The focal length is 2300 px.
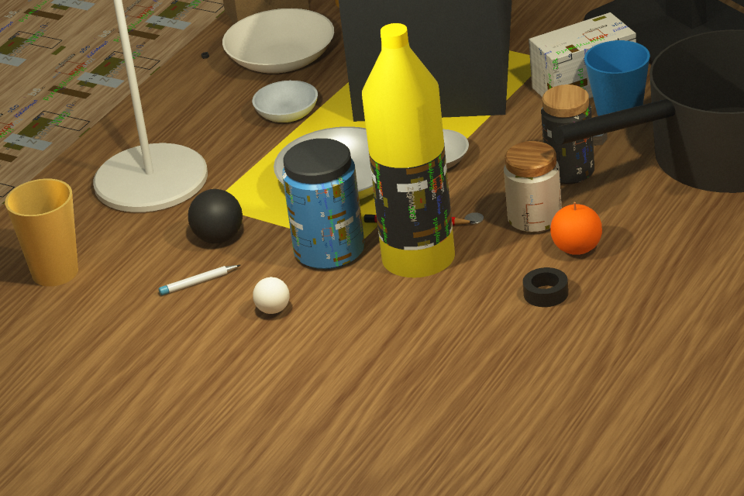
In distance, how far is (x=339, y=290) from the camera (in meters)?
2.708

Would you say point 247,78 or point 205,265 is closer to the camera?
point 205,265

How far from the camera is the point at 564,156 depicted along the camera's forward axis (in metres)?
2.814

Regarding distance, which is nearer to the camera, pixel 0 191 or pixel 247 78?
pixel 247 78

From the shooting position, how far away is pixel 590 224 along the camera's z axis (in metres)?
2.687

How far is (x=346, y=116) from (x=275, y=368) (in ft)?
1.759

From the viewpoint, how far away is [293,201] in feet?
8.854

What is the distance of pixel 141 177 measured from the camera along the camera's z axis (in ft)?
9.609

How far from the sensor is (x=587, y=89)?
2994 mm

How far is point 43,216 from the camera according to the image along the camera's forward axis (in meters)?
2.703

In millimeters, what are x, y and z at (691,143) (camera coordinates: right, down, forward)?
(386, -126, 2772)

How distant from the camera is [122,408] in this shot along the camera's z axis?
8.415 feet

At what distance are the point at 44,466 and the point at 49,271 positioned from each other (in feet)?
1.109

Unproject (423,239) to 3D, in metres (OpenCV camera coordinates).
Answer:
(0.060, -0.010, 2.683)

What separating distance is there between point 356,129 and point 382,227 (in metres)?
0.266

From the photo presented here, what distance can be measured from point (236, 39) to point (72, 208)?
21.01 inches

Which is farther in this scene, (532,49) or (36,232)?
(532,49)
